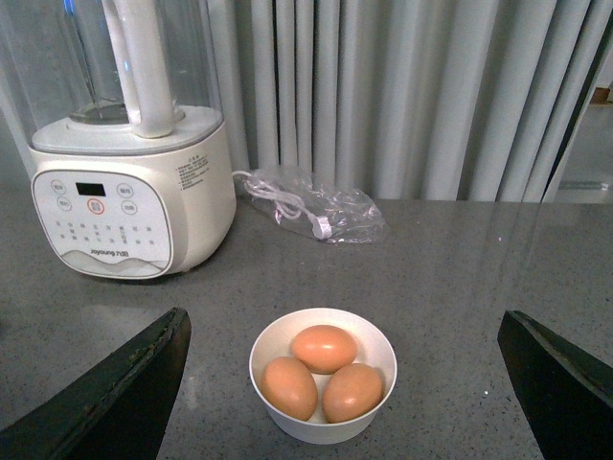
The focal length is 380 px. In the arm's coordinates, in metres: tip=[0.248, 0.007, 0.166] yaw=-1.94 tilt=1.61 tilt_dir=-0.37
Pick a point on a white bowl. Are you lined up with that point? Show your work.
White bowl: at (375, 352)
Going straight down, the gripper lands: below the image
Error right in the image ≈ 0.046 m
Error up in the image ≈ 0.167 m
Image right, in the arm's axes = (cos(yaw), sin(yaw)) = (cos(-1.94), sin(-1.94)) = (-0.361, -0.933)
Image up, in the arm's axes = (-sin(yaw), cos(yaw)) = (0.933, -0.361)
Move = error right * image right + error up * image up = 0.046 * (-0.361, -0.933) + 0.167 * (0.933, -0.361) = (0.139, -0.103) m
New position = tip + move = (0.248, 0.007) + (0.139, -0.103) = (0.387, -0.096) m
Distance to move = sqrt(0.139^2 + (-0.103)^2) = 0.173 m
Lined up (within 0.02 m)? 0.173 >= 0.02, so no
